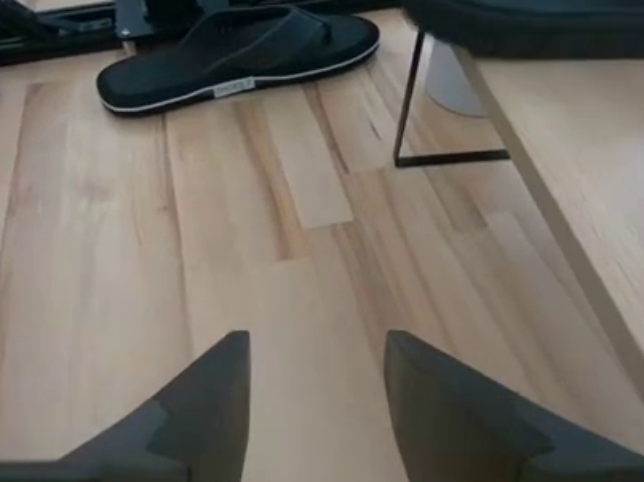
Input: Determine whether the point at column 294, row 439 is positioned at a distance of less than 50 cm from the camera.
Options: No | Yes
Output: Yes
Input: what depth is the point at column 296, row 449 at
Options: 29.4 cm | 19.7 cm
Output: 29.4 cm
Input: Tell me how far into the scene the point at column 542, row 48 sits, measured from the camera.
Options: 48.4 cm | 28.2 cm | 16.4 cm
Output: 28.2 cm
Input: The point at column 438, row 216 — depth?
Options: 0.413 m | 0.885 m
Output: 0.413 m
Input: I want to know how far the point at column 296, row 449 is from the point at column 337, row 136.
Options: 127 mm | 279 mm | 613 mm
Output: 279 mm
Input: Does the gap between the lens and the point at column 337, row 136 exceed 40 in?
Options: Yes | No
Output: No
